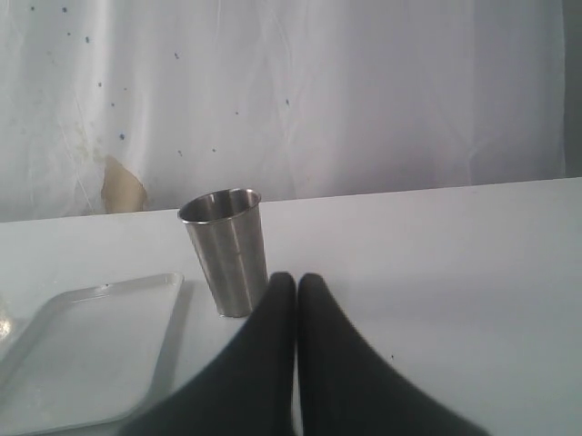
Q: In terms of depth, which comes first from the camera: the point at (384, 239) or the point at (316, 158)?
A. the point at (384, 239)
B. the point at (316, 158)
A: A.
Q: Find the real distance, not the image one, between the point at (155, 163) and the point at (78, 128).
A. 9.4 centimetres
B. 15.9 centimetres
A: B.
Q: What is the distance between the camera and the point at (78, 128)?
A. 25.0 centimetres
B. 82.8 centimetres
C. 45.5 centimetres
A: B.
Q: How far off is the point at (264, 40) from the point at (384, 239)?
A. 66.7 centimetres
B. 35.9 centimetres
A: B.
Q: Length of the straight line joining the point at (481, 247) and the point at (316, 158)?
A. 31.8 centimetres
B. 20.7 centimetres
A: A.
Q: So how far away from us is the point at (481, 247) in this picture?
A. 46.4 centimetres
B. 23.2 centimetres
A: A.
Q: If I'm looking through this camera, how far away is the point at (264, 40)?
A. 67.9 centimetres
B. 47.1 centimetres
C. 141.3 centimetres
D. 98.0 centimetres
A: A.
